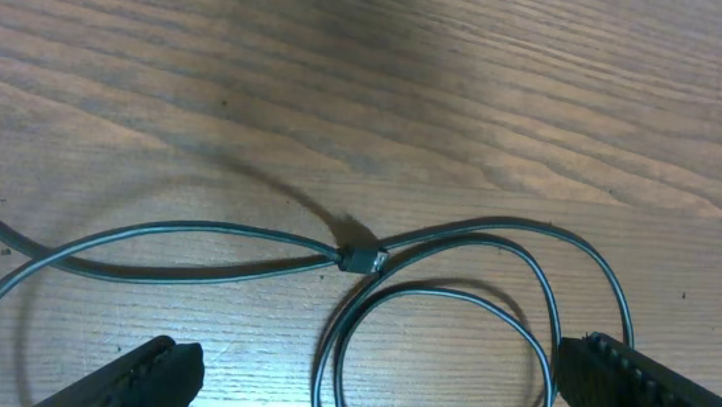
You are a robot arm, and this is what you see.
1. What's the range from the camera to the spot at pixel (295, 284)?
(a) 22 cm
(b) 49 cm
(a) 22 cm
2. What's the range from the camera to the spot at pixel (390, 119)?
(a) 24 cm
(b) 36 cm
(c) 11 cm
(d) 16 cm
(a) 24 cm
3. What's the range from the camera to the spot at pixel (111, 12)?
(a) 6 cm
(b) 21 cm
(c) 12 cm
(b) 21 cm
